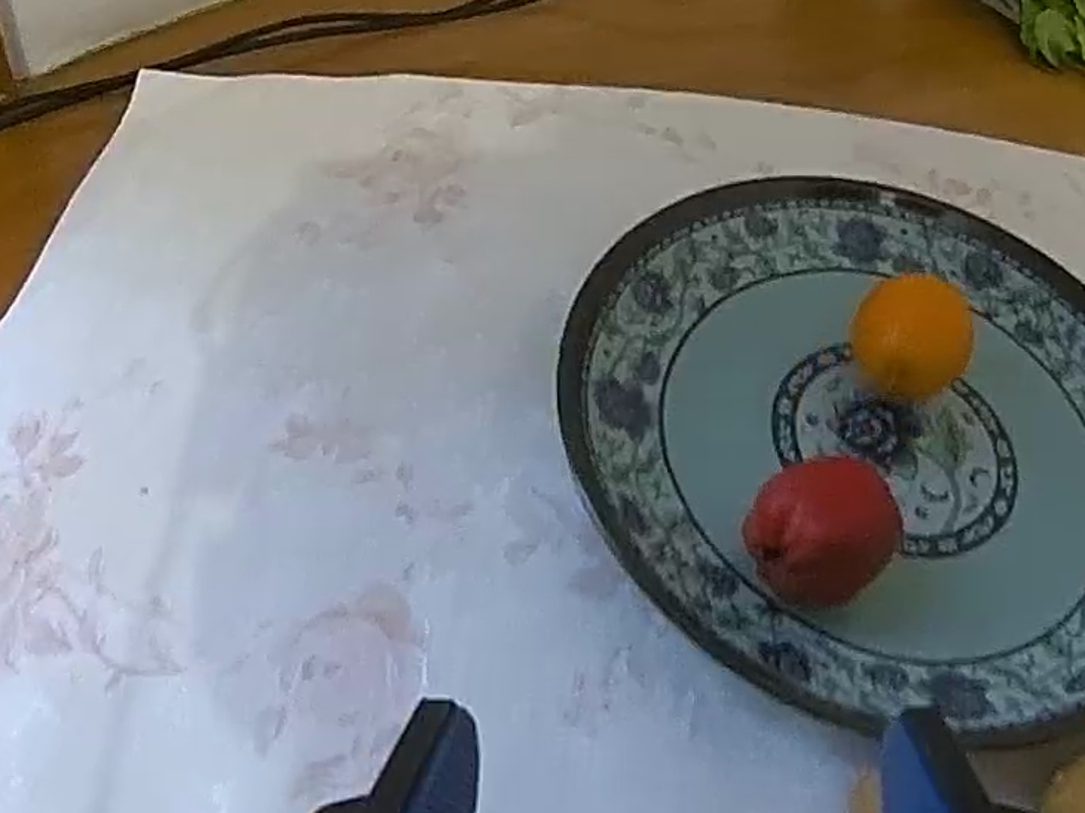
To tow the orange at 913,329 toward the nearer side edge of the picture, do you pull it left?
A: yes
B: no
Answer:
B: no
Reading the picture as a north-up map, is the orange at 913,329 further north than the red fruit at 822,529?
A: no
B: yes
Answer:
B: yes
